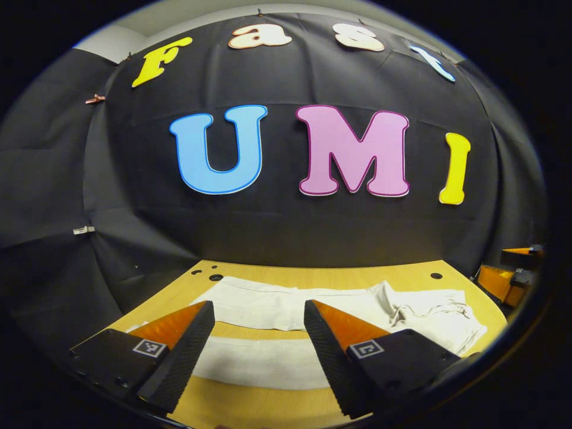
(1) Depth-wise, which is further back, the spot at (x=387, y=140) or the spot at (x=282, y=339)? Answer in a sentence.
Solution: Of the pair the spot at (x=387, y=140) and the spot at (x=282, y=339), the one farther out is the spot at (x=387, y=140).
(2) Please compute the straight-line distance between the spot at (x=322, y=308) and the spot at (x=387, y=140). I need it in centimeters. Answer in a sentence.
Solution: Measured point to point, the spot at (x=322, y=308) and the spot at (x=387, y=140) are 53.0 centimetres apart.
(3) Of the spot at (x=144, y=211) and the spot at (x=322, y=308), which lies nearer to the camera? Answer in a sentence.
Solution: Of the spot at (x=144, y=211) and the spot at (x=322, y=308), the shallower in depth is the spot at (x=322, y=308).
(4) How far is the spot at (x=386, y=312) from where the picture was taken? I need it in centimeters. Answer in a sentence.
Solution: The spot at (x=386, y=312) lies at roughly 38.9 centimetres from the camera.
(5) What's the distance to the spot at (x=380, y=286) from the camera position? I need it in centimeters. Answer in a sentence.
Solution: Seen from the camera, the spot at (x=380, y=286) lies at a depth of 47.8 centimetres.
